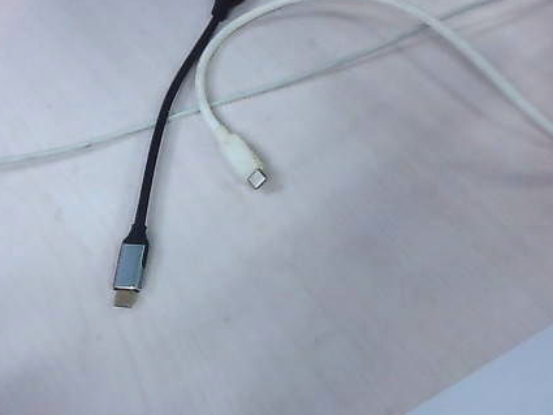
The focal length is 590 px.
Q: I'd like to know the distance between point x=338, y=89 and point x=3, y=139. Answer in millimeters. Use a full sentence.
A: Measured point to point, point x=338, y=89 and point x=3, y=139 are 173 mm apart.
Q: I'd like to know the distance between point x=234, y=311 and point x=34, y=204. Answer in millimeters. Use a full sentence.
A: Measured point to point, point x=234, y=311 and point x=34, y=204 are 110 mm apart.
Q: I'd like to know the distance between point x=7, y=30 and point x=275, y=106. Answer in millimeters. Use a full sentence.
A: Measured point to point, point x=7, y=30 and point x=275, y=106 are 162 mm apart.
Q: distance from camera to point x=275, y=106 in millimeters? Use a full sentence.
A: As far as I can tell, point x=275, y=106 is 305 mm from the camera.
